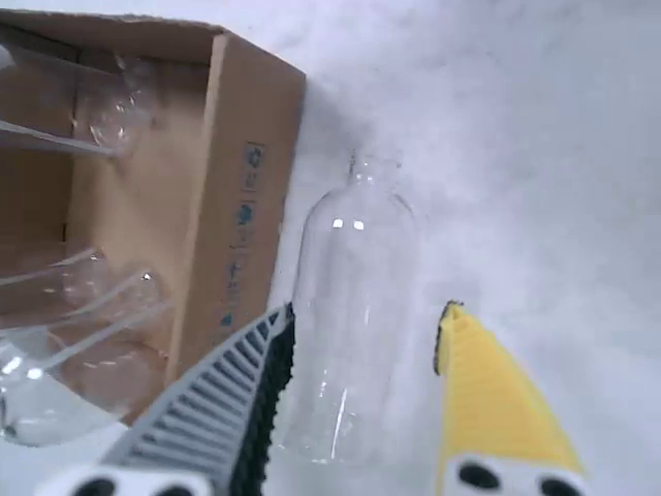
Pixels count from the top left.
front-most of the surface at [111, 220], the cardboard box seen at [243, 197]: cardboard box seen at [243, 197]
3D dist the surface at [631, 464] to the cardboard box seen at [243, 197] (centimetres): 16.4
front-most of the surface at [371, 113], the surface at [631, 464]: surface at [631, 464]
distance from the surface at [557, 407] to the surface at [371, 113] (centimetres): 13.5
distance from camera to the surface at [56, 193] (centimetres): 25.9
the surface at [498, 238] depth (from camera) (centimetres): 17.5
the surface at [284, 460] distance to camera (centimetres): 22.8
range to the surface at [557, 407] (centimetres): 16.7
